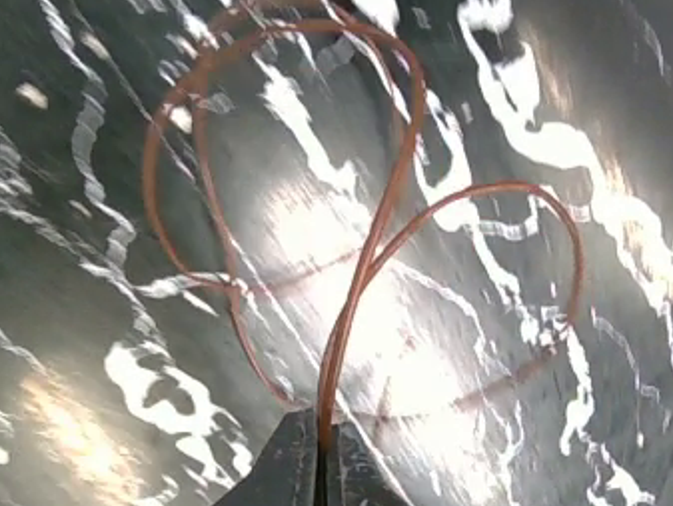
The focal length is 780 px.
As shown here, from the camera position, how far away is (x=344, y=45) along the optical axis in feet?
0.925

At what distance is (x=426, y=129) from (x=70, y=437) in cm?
17.0

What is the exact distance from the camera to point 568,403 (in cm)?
30.3

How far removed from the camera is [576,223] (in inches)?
11.77

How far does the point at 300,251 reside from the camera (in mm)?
284

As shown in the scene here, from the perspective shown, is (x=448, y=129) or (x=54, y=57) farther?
(x=448, y=129)

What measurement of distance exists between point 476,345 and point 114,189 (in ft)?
0.472

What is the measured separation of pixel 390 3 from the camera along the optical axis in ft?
0.930

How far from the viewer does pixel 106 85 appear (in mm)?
271

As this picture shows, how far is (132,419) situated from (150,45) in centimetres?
13.1

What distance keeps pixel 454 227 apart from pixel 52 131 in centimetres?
14.5

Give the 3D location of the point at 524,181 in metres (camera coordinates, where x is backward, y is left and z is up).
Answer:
(-0.295, -0.070, 0.026)

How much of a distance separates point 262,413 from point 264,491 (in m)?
0.189

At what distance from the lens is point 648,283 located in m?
0.305

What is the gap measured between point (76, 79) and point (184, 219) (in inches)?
2.29

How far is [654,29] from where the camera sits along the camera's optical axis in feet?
0.980

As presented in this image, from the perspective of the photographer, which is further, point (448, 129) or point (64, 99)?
point (448, 129)

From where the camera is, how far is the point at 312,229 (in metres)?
0.284

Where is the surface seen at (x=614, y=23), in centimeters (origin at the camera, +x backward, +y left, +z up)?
(-29.6, -10.3, 8.4)

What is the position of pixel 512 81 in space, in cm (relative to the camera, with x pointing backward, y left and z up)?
(-29.2, -6.4, 6.2)
